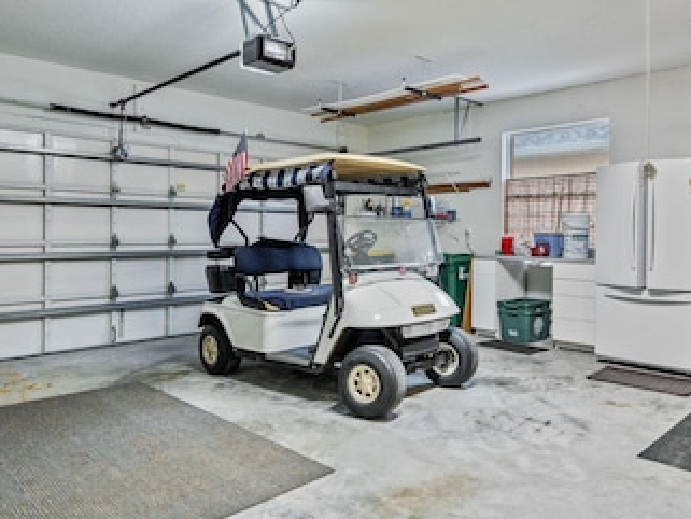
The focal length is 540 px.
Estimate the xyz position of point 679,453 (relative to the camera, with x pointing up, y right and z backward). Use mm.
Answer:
(-1182, 2058, -3123)

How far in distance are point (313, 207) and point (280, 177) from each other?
46 centimetres

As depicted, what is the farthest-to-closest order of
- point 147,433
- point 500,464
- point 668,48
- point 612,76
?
point 612,76
point 668,48
point 147,433
point 500,464

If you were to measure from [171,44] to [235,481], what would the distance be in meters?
4.30

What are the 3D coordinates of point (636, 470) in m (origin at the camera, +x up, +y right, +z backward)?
(-1.19, 1.67, -2.93)

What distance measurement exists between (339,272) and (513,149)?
14.3 feet

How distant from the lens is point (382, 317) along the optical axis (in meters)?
3.98

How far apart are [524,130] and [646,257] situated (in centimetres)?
280

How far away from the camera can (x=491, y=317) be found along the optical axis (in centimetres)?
691

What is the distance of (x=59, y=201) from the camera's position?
21.1 ft

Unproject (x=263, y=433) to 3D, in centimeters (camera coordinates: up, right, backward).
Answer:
(-115, -51, -376)

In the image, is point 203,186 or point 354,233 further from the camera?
point 203,186

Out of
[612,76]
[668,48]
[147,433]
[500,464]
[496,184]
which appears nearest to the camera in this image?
[500,464]

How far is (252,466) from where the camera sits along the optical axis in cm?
325

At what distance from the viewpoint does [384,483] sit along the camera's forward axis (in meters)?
2.95

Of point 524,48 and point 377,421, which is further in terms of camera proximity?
point 524,48

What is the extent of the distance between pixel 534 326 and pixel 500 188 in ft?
6.99

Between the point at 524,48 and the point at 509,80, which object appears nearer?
the point at 524,48

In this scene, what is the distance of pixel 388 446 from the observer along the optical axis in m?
3.42

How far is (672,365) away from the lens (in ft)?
15.8

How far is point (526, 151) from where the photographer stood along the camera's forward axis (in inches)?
282

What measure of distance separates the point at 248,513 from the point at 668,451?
2489 millimetres

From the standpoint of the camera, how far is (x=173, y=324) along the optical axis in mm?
7446
